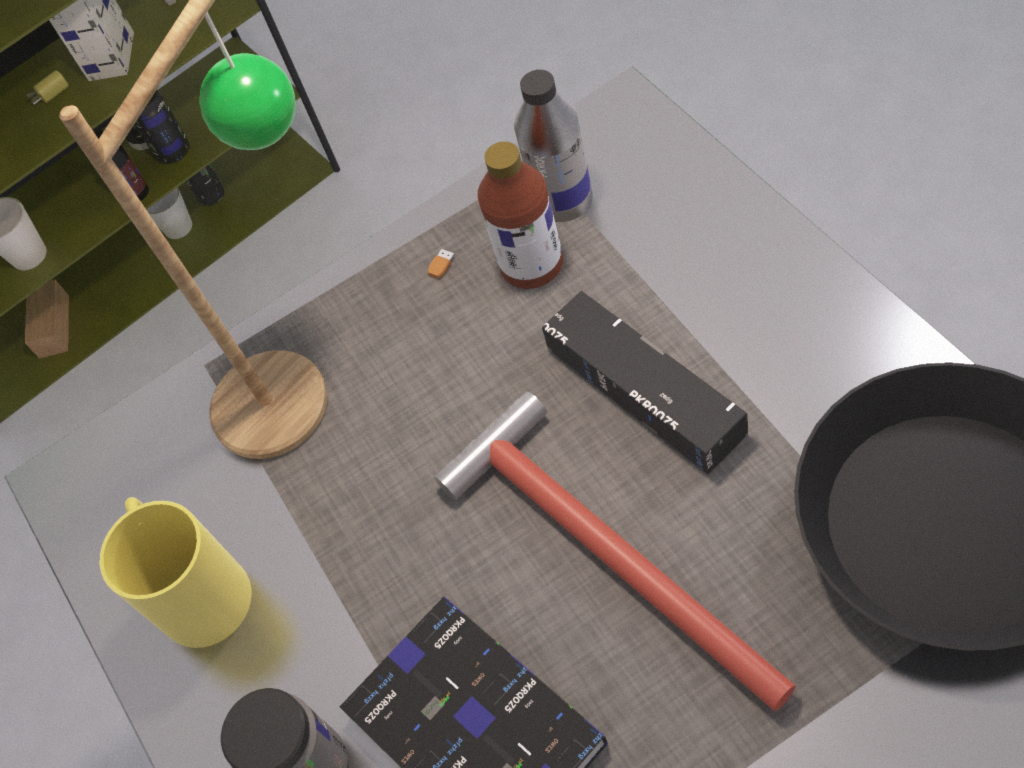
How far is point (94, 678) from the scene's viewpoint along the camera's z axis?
6.239 ft

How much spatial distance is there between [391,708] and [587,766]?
0.513 ft

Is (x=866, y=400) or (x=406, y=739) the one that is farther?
(x=866, y=400)

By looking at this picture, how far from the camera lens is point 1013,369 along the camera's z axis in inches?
74.53

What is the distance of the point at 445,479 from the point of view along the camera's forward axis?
1063 mm

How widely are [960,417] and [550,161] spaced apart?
0.416m

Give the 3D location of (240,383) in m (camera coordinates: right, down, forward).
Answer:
(-0.251, 0.000, 1.166)

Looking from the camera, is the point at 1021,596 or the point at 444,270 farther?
the point at 444,270

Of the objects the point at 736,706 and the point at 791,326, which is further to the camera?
the point at 791,326

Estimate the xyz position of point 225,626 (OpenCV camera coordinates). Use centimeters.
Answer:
(-23.6, 20.0, 104.1)

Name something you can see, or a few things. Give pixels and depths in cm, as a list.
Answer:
- bottle (553, 145): 112.1 cm
- plug (440, 264): 120.3 cm

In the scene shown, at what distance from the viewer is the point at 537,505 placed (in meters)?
1.065

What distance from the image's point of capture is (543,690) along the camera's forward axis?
960 millimetres

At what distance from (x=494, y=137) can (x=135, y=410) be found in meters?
1.262

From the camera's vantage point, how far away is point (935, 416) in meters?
1.038

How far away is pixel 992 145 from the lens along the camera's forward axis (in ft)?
6.916

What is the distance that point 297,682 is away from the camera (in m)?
1.023

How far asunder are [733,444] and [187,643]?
48.2 centimetres
